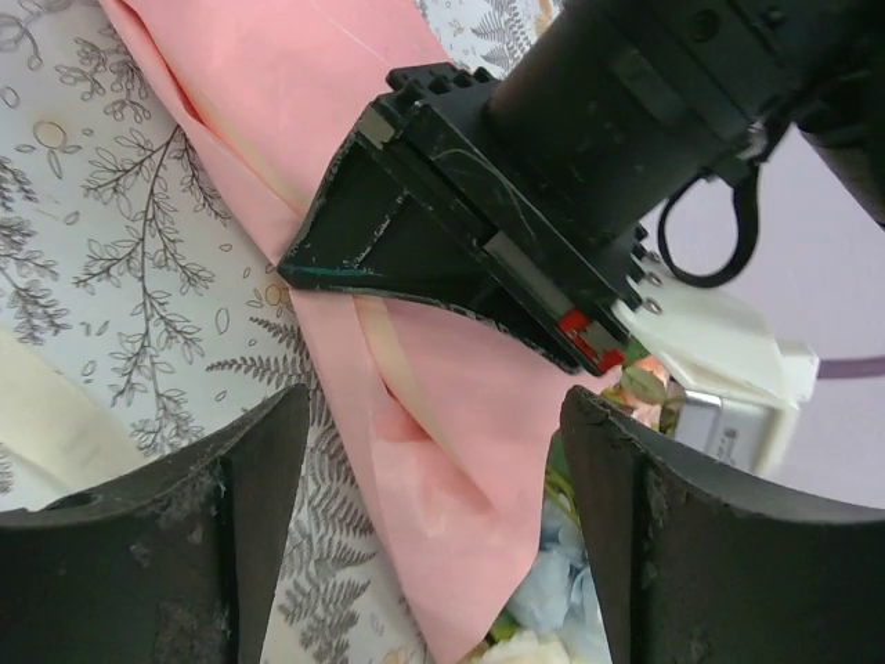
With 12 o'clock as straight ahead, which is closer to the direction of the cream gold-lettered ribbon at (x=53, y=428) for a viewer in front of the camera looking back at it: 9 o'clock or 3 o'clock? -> 3 o'clock
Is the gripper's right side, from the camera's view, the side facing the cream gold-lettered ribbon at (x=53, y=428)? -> no
